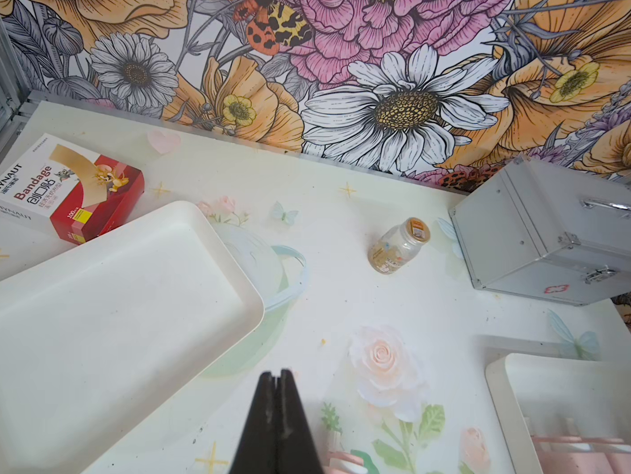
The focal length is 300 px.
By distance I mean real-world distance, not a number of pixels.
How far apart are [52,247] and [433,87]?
59.2 cm

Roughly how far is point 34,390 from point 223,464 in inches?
7.82

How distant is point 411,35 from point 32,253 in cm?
56.3

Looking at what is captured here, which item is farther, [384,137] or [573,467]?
[384,137]

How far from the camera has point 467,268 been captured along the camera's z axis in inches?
23.41

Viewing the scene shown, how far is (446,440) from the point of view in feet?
1.381

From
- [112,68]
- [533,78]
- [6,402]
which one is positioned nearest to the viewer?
[6,402]

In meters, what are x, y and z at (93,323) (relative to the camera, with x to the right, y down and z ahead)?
(-0.248, 0.090, 0.312)

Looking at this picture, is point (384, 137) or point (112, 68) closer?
point (112, 68)

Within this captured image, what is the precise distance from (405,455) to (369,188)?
0.394 meters

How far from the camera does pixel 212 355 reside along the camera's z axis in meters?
0.342

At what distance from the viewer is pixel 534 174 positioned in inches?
19.99

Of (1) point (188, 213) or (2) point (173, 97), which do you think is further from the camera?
(2) point (173, 97)

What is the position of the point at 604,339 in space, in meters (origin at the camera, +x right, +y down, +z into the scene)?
(0.530, 0.175, 0.642)

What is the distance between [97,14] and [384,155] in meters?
0.525

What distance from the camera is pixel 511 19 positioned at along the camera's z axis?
1.411ft

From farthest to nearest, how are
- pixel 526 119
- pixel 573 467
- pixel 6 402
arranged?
pixel 526 119
pixel 573 467
pixel 6 402

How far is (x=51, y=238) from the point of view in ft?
1.095

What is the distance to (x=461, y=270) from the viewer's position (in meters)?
0.587

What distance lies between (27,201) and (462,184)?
77.5 cm

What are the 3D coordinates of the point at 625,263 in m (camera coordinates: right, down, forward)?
(0.451, 0.034, 0.506)

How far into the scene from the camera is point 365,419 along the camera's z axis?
391mm

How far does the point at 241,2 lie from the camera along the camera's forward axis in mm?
376
